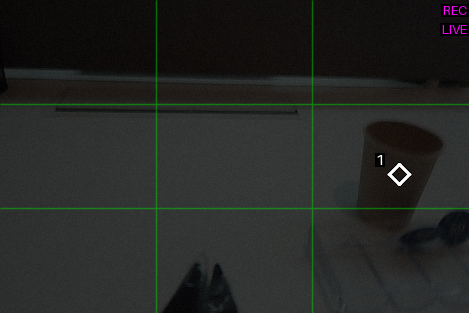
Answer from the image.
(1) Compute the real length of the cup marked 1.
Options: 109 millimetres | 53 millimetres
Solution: 109 millimetres
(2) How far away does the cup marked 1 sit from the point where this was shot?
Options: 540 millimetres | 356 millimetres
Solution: 356 millimetres
